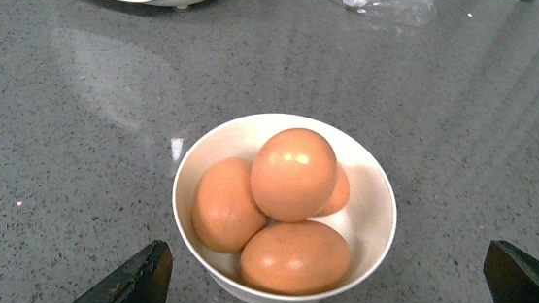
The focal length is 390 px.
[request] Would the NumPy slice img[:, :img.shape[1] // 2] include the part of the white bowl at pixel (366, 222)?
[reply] No
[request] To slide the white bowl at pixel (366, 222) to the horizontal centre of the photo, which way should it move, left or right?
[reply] Left
